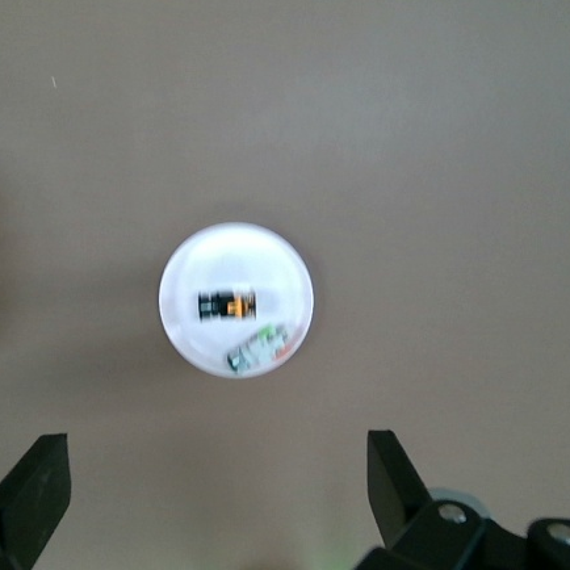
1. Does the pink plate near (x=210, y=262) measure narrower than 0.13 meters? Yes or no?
no
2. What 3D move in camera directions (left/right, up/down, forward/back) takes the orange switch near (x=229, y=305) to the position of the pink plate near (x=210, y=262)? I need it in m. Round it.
left by 0.02 meters, up by 0.05 meters, back by 0.01 meters
